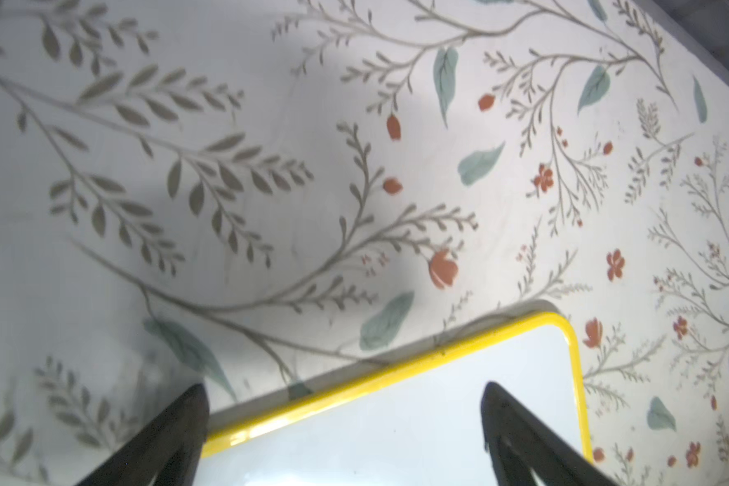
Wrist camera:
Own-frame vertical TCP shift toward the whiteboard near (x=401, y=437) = down
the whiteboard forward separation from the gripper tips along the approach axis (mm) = 9
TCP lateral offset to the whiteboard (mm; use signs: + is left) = -26
